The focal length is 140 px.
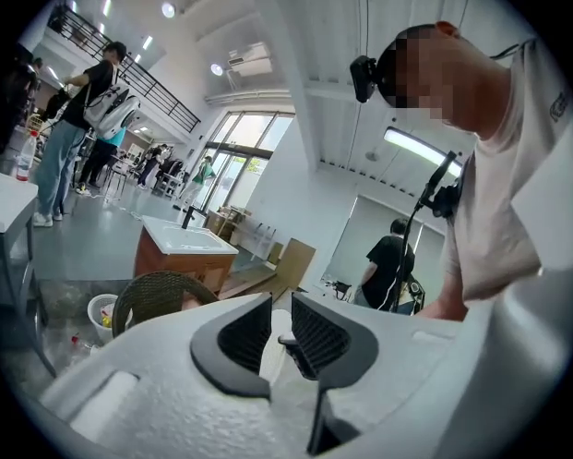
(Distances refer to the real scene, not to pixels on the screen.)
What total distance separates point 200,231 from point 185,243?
30.2 cm

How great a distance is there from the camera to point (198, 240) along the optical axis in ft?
3.193

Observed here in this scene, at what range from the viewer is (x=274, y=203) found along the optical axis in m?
3.554

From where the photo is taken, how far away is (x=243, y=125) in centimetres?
495.5

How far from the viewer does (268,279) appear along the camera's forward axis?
2.633m

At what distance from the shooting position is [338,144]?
2.381 metres

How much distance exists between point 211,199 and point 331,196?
405.6 centimetres

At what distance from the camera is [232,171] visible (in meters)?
4.613

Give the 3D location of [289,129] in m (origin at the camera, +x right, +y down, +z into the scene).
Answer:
(0.087, -3.134, 3.812)

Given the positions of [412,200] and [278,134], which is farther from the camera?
[278,134]

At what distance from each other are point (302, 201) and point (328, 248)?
1289mm

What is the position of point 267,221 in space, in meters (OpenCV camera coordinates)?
(-0.496, -0.212, 3.529)

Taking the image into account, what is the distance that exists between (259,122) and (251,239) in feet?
15.740

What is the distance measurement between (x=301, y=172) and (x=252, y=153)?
210.8 centimetres

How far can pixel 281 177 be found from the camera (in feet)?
11.877

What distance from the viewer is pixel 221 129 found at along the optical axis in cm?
534.0

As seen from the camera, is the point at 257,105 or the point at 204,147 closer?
the point at 257,105

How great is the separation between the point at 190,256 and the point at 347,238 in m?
3.091

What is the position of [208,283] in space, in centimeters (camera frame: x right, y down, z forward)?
(-57.7, 40.5, 91.7)

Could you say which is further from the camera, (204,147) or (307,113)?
(204,147)

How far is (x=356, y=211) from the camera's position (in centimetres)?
312.0

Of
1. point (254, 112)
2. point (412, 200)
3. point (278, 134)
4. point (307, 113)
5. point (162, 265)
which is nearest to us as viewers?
point (162, 265)

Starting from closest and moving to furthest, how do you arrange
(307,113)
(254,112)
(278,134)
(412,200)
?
(307,113)
(412,200)
(278,134)
(254,112)
